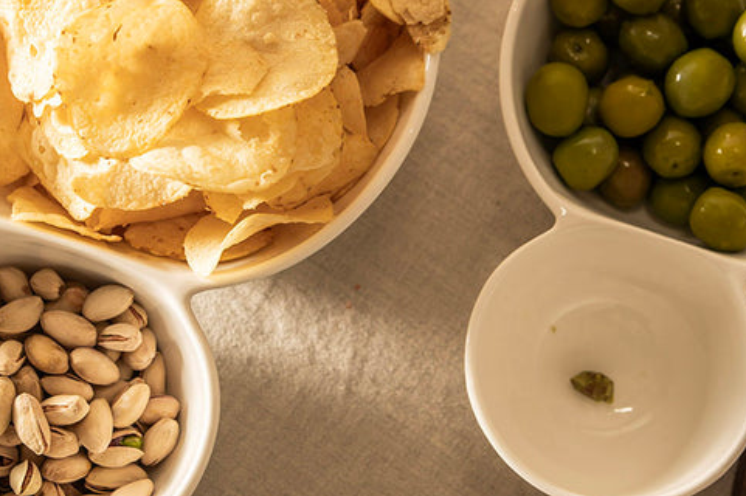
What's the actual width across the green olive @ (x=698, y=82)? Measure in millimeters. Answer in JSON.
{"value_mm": 22}
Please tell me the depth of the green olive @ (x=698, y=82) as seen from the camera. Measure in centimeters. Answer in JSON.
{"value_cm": 48.4}
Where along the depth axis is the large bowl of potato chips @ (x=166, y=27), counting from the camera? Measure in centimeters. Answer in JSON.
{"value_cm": 43.7}
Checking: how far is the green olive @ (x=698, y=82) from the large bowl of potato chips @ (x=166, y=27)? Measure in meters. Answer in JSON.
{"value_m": 0.176}
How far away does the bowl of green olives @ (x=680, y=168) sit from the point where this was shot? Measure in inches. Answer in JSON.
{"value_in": 19.4}
